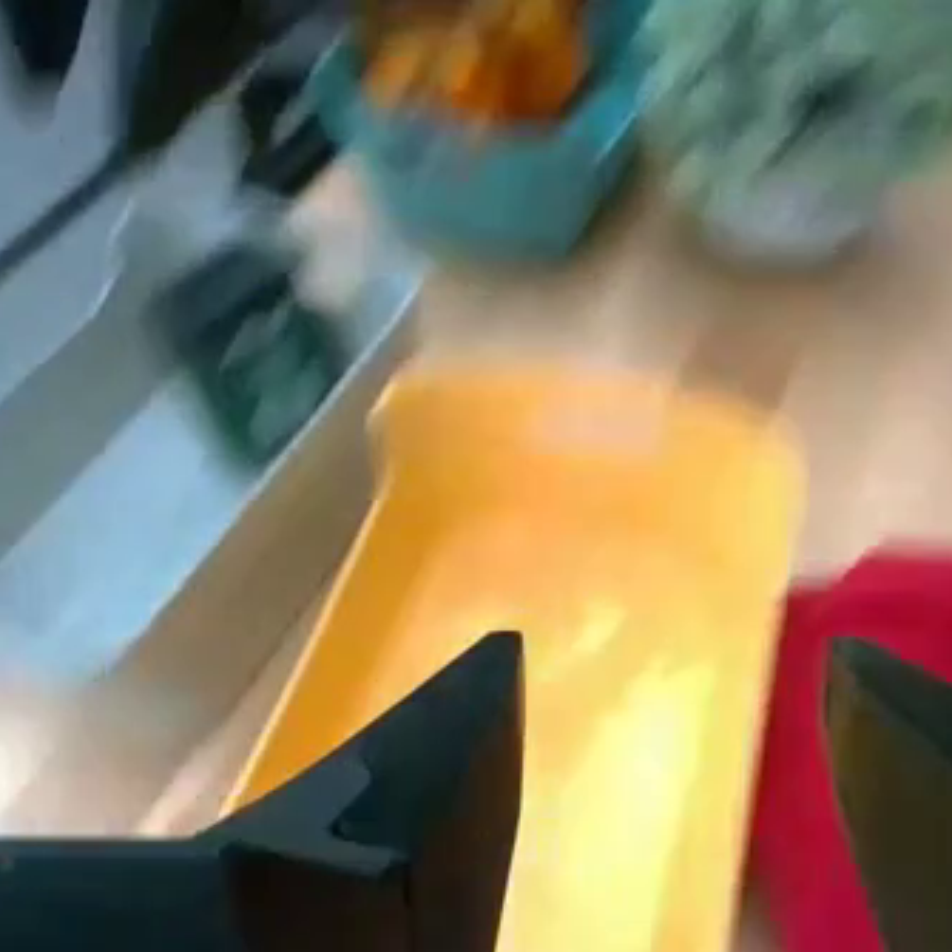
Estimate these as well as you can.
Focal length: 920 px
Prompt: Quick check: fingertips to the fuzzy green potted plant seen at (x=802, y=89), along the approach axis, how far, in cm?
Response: Estimated 32.5 centimetres.

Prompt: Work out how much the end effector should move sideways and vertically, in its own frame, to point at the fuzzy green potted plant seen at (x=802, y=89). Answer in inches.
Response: Aligning the claw with the fuzzy green potted plant seen at (x=802, y=89) in the gripper's frame takes 3.4 inches right and 3.7 inches up.

